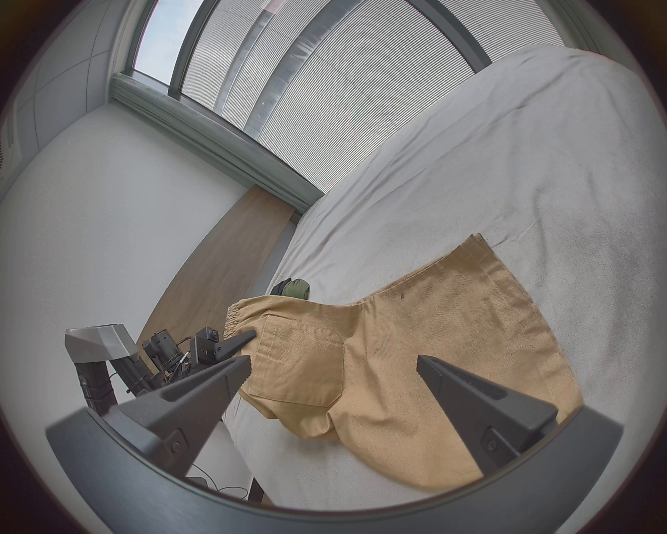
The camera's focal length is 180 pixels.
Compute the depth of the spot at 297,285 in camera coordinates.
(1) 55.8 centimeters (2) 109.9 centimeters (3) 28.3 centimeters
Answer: 1
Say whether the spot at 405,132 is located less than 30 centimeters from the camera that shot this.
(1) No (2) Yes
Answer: 1
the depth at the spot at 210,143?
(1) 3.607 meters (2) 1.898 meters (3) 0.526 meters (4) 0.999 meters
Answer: 4
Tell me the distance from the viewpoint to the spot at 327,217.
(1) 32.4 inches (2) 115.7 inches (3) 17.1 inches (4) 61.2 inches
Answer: 1
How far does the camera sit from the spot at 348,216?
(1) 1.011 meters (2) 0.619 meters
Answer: 2
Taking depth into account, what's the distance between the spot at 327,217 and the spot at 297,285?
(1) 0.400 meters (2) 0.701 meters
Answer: 1
